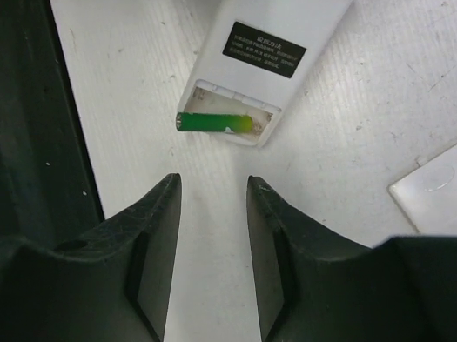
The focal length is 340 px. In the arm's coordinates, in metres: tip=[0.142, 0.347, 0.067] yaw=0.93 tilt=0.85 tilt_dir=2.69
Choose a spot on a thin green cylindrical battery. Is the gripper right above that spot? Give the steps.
Thin green cylindrical battery: pixel (189, 122)
Going straight down, the gripper lands at: (235, 167)
Error right in the image: about -0.020 m
Error up in the image: about 0.026 m
Image right, in the arm's axes = (cos(yaw), sin(yaw)) = (cos(0.93), sin(0.93)) = (0.598, 0.802)
Image up, in the arm's axes = (-sin(yaw), cos(yaw)) = (-0.802, 0.598)
Move = error right * image right + error up * image up = -0.020 * (0.598, 0.802) + 0.026 * (-0.802, 0.598) = (-0.033, 0.000) m
Target = tip + move = (0.142, 0.347) + (-0.033, 0.000) = (0.109, 0.347) m
Length of the move = sqrt((-0.033)^2 + 0.000^2) = 0.033 m
Lined up (within 0.02 m)? 0.033 >= 0.02, so no
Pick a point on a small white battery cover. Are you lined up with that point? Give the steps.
Small white battery cover: pixel (450, 197)
Going straight down, the gripper lands at: (235, 167)
Error right in the image: about 0.120 m
Error up in the image: about -0.013 m
Image right, in the arm's axes = (cos(yaw), sin(yaw)) = (cos(0.93), sin(0.93)) = (0.598, 0.802)
Image up, in the arm's axes = (-sin(yaw), cos(yaw)) = (-0.802, 0.598)
Move = error right * image right + error up * image up = 0.120 * (0.598, 0.802) + (-0.013) * (-0.802, 0.598) = (0.082, 0.088) m
Target = tip + move = (0.142, 0.347) + (0.082, 0.088) = (0.224, 0.435) m
Length of the move = sqrt(0.082^2 + 0.088^2) = 0.120 m
Lined up (within 0.02 m)? 0.120 >= 0.02, so no
